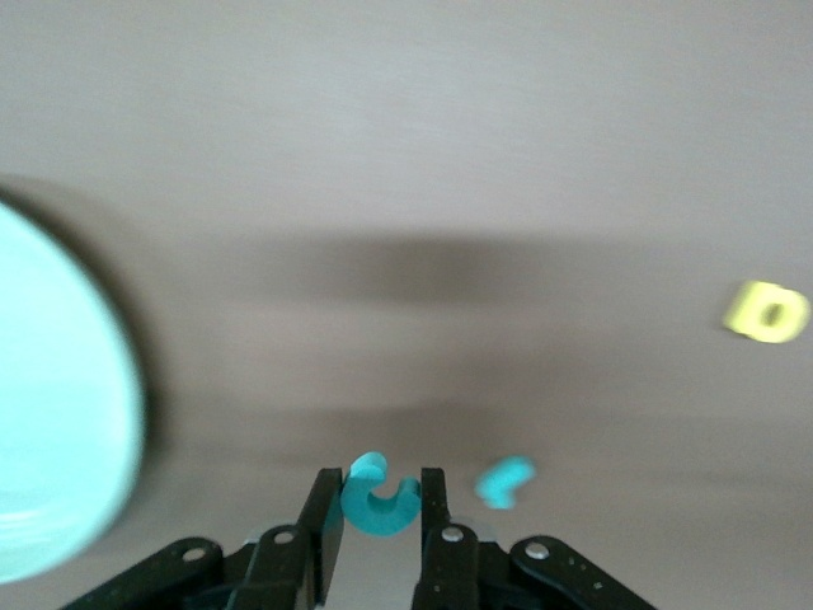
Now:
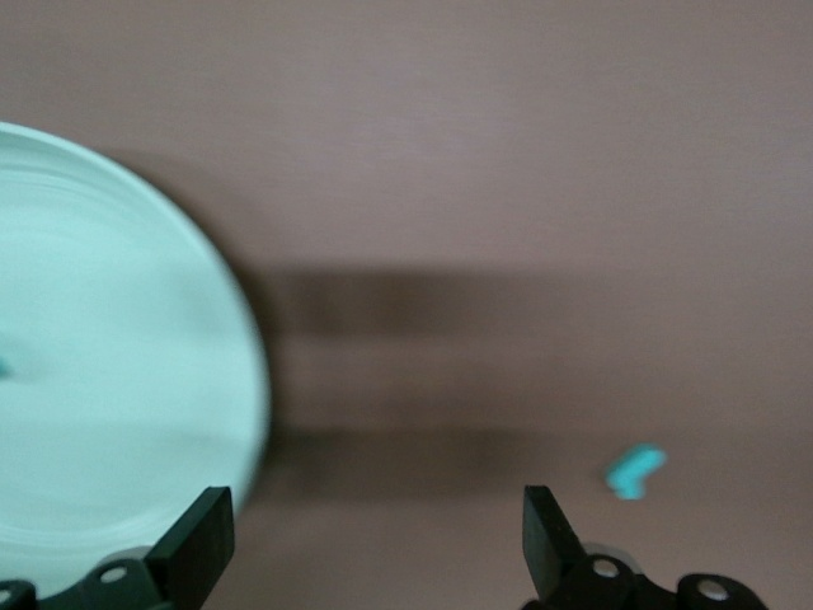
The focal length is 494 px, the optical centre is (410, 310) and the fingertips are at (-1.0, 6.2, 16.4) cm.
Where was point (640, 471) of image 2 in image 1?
[511, 482]
